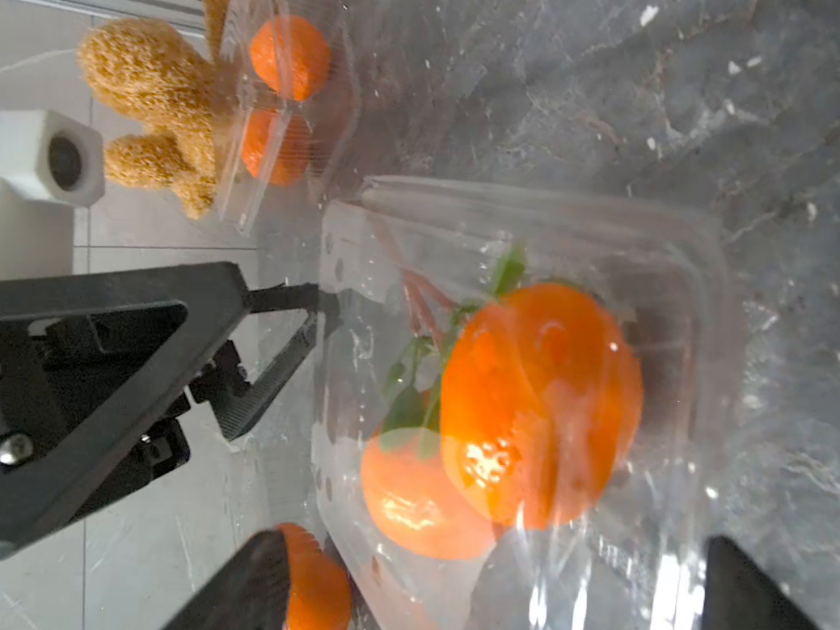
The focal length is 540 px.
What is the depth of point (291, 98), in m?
0.40
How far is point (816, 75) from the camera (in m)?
0.13
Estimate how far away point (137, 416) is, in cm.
14.3
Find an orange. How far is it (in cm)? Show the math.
Pixel: (286, 40)
Edge pixels: (263, 25), (321, 87)
Size in the image = √((321 − 263)² + (87 − 25)²) = 85 px
Physical size ≈ 5.7 cm
Depth = focal length × physical size ÷ size in the image = 540 × 5.7 ÷ 85 = 36.2 cm
